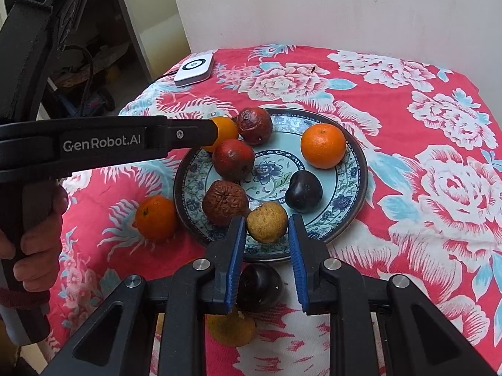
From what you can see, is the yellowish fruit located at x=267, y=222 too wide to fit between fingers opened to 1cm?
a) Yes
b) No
a) Yes
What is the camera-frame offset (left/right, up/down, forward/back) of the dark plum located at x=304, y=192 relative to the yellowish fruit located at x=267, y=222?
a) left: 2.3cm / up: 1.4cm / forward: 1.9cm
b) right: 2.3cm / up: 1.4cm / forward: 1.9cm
b) right: 2.3cm / up: 1.4cm / forward: 1.9cm
